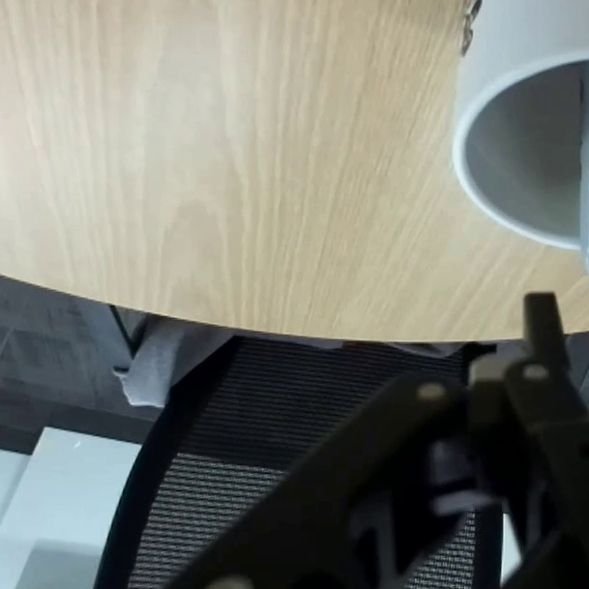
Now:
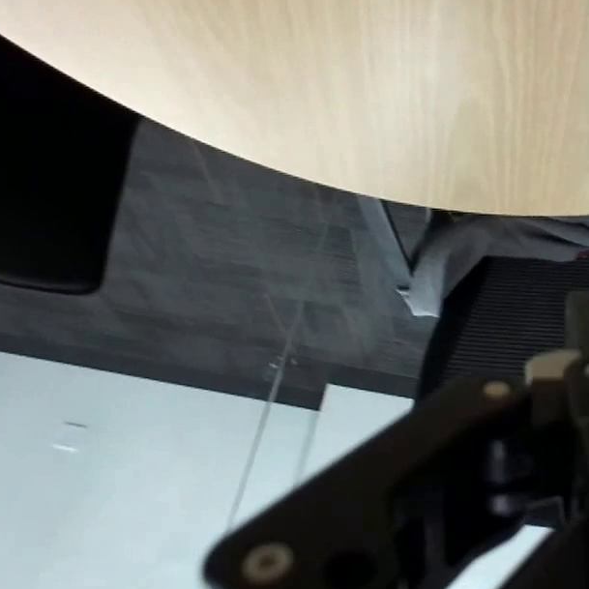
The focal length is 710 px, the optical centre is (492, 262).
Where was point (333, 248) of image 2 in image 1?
hidden
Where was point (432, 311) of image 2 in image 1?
[155, 400]
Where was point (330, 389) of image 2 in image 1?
[46, 432]
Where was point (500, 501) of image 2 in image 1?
on the gripper
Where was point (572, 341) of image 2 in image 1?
on the gripper
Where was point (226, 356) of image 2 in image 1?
out of view
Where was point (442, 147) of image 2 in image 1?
[155, 249]
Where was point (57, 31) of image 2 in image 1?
out of view
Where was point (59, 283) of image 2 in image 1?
out of view
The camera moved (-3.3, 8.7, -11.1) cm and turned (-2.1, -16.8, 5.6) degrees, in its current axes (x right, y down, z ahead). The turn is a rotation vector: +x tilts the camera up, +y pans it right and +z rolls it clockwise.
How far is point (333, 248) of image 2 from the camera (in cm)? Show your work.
In image 1: hidden, so can't triangulate
Estimated depth ≈ 229.0 cm
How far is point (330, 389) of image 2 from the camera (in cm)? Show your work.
In image 1: (46, 432)
Lens distortion: small
With the camera's turn undone = (46, 432) rotated by (2.1, 16.8, -5.6) degrees = (314, 414)
Parallax in y = 414 - 389 = 25 px
Pixels from centre = 414 - 262 = 152 px
Depth = (focal length · move down - pixels from centre · move ahead) / parallax = (710 · 8.7 - 152 · (-11.1)) / 25 = (6177 - (-1687.2)) / 25 = 7864.2 / 25 = 314.6 cm
